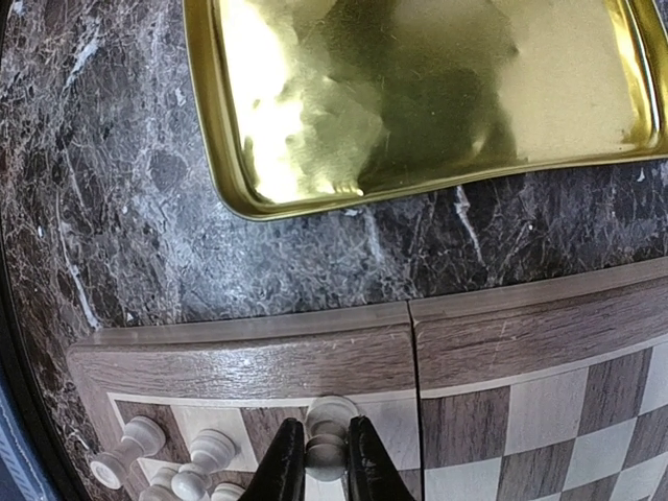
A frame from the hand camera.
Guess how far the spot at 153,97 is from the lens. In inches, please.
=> 4.8 in
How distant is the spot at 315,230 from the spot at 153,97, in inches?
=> 3.3 in
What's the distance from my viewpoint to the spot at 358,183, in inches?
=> 4.5 in
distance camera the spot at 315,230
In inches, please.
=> 4.8 in
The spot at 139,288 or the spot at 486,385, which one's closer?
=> the spot at 486,385
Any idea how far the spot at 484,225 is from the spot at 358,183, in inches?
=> 1.8 in
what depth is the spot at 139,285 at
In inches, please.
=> 5.4 in
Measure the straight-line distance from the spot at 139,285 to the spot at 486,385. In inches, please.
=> 5.4 in
